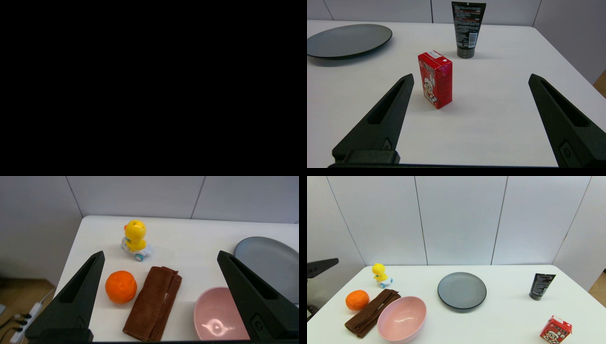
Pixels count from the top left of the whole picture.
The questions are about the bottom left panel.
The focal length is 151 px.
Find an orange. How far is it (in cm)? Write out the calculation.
Pixel: (121, 287)
Opposite edges: (114, 272), (128, 302)
Apparent span = sqrt((128 - 114)^2 + (302 - 272)^2) = 33 px
Actual span ≈ 7.6 cm
Distance = focal length * actual span / apparent span = 151 * 7.6 / 33 = 34.8 cm
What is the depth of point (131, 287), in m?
0.339
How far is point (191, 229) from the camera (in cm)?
52.9
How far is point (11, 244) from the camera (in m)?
0.719
